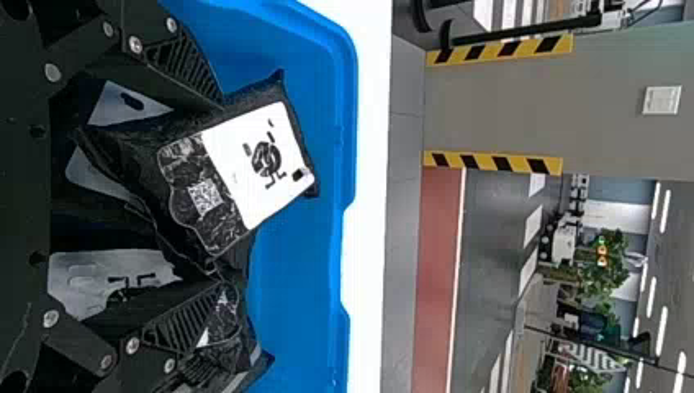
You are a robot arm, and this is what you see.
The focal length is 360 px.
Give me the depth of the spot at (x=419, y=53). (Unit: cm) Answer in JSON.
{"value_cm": 215.8}
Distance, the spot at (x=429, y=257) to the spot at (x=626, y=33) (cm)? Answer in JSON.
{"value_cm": 173.1}
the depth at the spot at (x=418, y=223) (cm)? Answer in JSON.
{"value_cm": 238.7}
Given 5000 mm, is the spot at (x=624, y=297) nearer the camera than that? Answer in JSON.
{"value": false}
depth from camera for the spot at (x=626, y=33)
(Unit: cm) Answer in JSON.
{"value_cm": 165.5}
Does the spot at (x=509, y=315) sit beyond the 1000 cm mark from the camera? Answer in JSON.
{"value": false}
